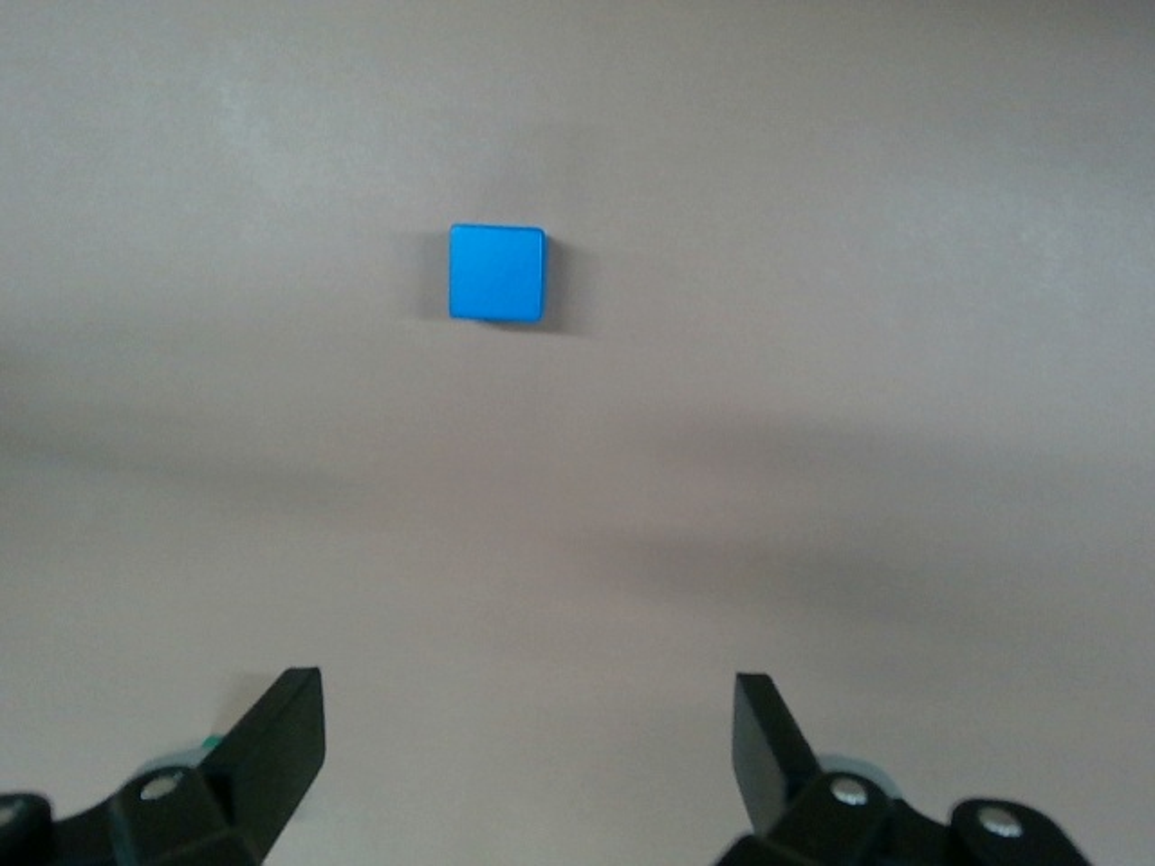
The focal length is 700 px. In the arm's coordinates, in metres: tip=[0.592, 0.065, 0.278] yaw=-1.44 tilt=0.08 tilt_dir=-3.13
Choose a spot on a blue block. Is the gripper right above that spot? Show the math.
Blue block: pixel (497, 275)
Going straight down, the gripper lands at: (565, 440)
Error right in the image ≈ -0.034 m
Error up in the image ≈ 0.102 m
Image right, in the arm's axes = (cos(yaw), sin(yaw)) = (cos(-1.44), sin(-1.44)) = (0.130, -0.991)
Image up, in the arm's axes = (-sin(yaw), cos(yaw)) = (0.991, 0.130)
Move = error right × image right + error up × image up = -0.034 × (0.130, -0.991) + 0.102 × (0.991, 0.130) = (0.097, 0.047) m
Goal = tip + move = (0.592, 0.065) + (0.097, 0.047) = (0.689, 0.112) m
Length of the move = √(0.097² + 0.047²) = 0.108 m
Lined up (within 0.02 m)? 0.108 ≥ 0.02, so no
